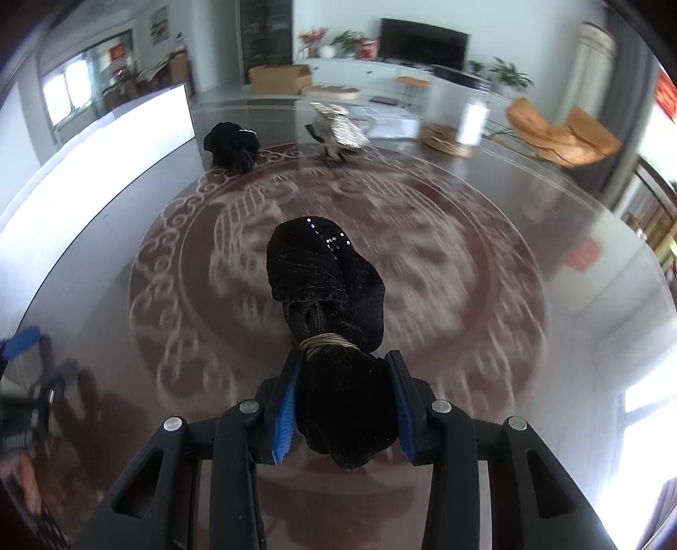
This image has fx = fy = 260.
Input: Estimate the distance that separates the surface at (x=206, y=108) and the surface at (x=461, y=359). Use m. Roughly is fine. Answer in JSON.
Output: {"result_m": 0.70}
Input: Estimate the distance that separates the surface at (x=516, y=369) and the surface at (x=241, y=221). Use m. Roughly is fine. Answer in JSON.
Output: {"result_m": 0.24}
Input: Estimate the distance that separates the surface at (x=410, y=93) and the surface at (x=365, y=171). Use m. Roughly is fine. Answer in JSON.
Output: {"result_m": 2.61}
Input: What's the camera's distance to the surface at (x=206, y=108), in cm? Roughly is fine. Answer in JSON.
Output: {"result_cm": 46}
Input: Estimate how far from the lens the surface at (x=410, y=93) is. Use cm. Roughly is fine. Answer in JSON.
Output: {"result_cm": 199}
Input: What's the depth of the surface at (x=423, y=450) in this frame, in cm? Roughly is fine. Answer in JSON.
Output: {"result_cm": 6}
